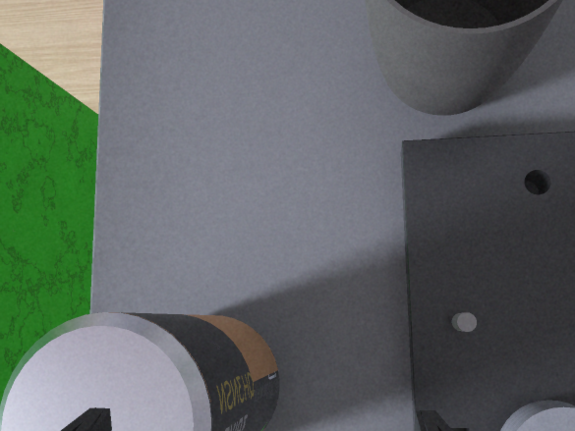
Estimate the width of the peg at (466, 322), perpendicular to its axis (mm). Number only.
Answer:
8
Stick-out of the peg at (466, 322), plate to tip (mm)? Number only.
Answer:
19
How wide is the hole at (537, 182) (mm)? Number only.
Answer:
12
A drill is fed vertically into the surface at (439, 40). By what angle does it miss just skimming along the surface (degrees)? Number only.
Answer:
0
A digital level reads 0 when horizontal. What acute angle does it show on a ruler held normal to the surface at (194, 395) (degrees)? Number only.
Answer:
46
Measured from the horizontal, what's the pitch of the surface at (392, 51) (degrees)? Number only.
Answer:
88
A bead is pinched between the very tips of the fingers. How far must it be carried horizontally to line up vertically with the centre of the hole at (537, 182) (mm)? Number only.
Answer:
121
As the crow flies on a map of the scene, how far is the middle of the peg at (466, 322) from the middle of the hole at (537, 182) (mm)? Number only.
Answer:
72
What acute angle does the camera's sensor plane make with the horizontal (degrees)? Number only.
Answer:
14
